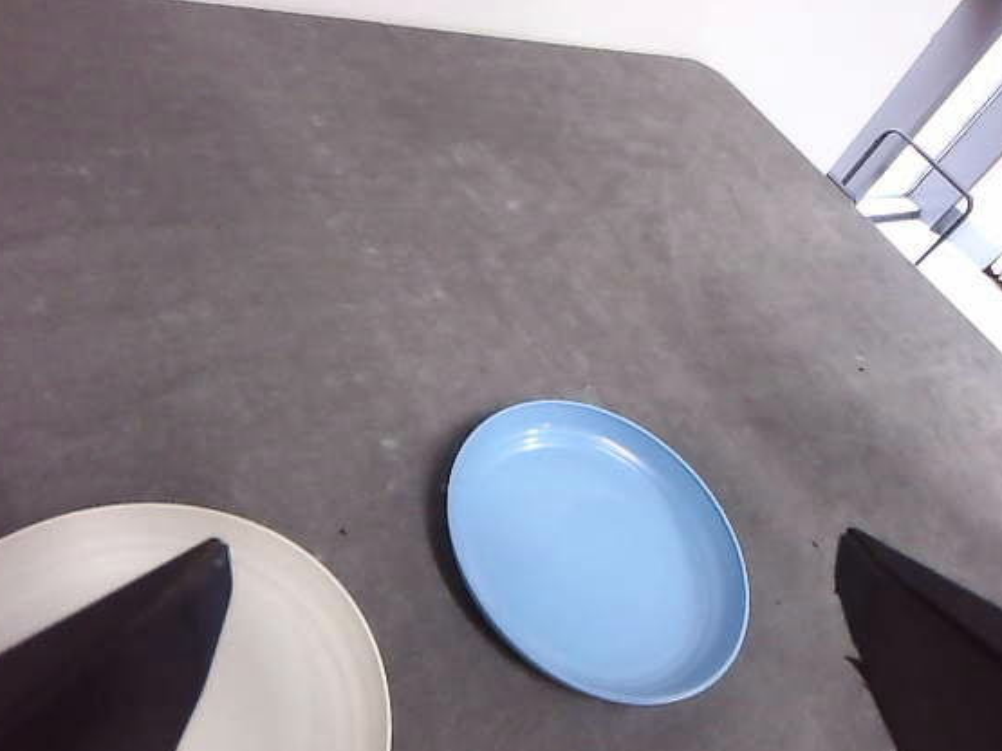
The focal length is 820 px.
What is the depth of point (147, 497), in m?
0.410
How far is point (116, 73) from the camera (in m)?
0.611
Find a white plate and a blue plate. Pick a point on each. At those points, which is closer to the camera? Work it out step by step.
White plate: at (291, 667), depth ≈ 38.5 cm
Blue plate: at (596, 549), depth ≈ 49.7 cm
Depths: 38.5 < 49.7
Answer: white plate
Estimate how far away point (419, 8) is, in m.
0.861
